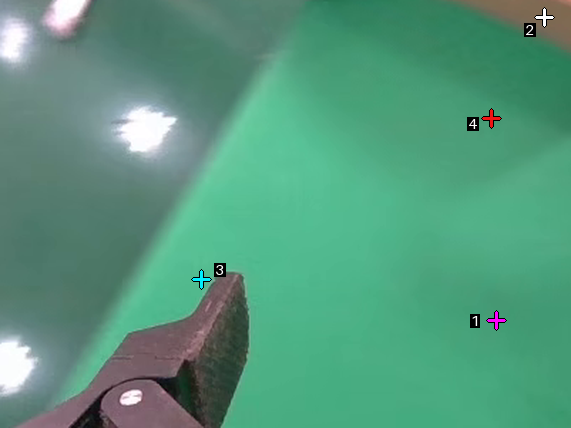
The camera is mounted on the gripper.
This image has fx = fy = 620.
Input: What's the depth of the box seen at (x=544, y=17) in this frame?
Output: ~277 mm
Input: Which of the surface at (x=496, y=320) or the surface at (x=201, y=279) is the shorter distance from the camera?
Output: the surface at (x=496, y=320)
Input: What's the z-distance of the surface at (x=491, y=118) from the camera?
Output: ~304 mm
